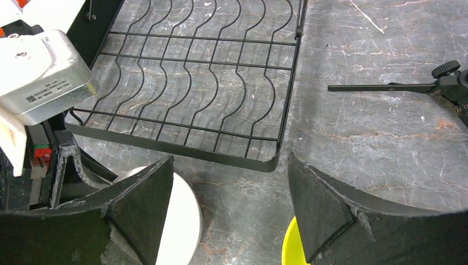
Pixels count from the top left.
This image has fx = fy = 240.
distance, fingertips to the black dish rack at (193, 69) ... 21.9 centimetres
